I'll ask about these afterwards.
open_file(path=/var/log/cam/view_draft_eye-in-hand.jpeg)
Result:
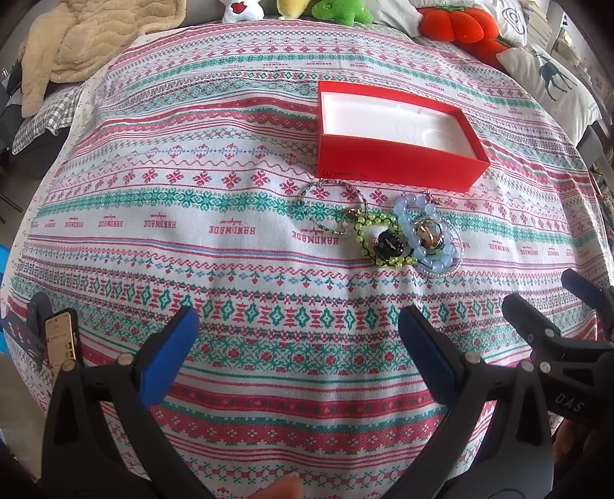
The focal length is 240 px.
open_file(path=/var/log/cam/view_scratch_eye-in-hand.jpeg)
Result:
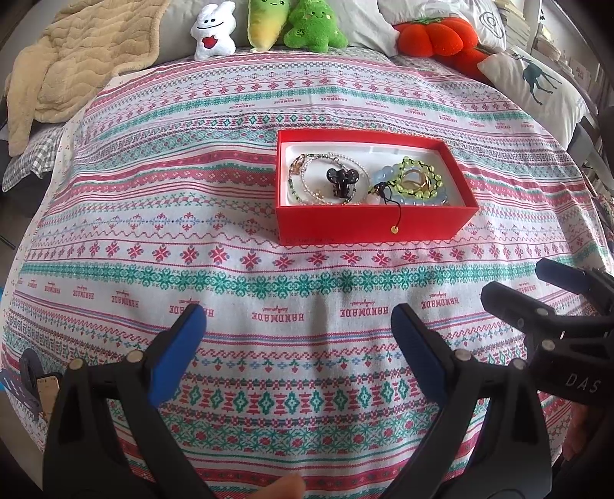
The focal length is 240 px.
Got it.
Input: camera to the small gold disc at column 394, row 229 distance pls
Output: Approx. 7.4 in
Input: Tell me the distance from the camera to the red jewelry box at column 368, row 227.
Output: Approx. 7.3 in
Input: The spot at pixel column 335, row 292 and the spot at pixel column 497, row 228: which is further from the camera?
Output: The spot at pixel column 497, row 228
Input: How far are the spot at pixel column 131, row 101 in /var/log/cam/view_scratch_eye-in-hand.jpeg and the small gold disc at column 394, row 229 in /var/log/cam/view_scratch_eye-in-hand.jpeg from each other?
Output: Approx. 21.0 in
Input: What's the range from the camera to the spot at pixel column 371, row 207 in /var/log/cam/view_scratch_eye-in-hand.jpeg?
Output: Approx. 6.4 in
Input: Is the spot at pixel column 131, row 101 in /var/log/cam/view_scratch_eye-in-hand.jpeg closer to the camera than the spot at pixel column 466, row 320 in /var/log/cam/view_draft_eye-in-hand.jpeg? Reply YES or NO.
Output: NO
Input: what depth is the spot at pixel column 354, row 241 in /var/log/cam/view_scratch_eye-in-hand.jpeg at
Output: Approx. 8.2 in
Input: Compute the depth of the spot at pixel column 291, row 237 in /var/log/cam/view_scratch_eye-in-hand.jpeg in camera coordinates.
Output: Approx. 7.8 in
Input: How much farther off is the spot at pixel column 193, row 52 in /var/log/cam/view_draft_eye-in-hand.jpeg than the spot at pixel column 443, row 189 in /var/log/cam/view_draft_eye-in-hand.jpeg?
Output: Approx. 3.7 in
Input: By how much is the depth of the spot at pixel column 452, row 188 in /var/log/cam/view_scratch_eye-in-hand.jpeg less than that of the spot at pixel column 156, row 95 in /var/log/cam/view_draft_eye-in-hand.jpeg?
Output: 3.0 in
